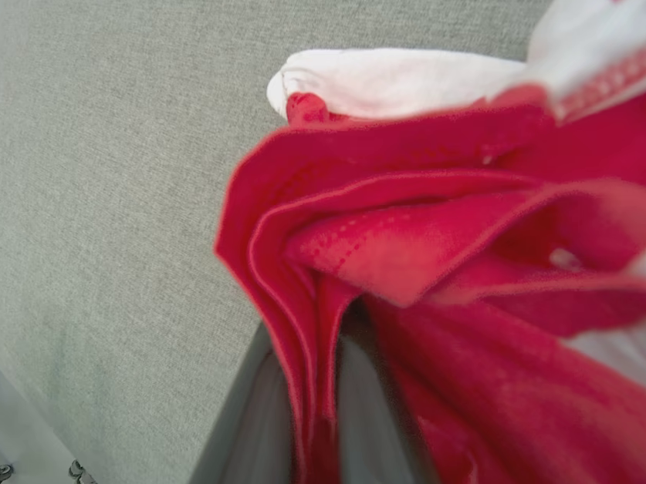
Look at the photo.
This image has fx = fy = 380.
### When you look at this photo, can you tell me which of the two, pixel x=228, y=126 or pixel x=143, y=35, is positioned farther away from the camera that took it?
pixel x=143, y=35

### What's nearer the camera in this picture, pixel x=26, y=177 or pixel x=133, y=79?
pixel x=133, y=79

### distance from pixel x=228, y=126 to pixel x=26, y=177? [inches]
7.5

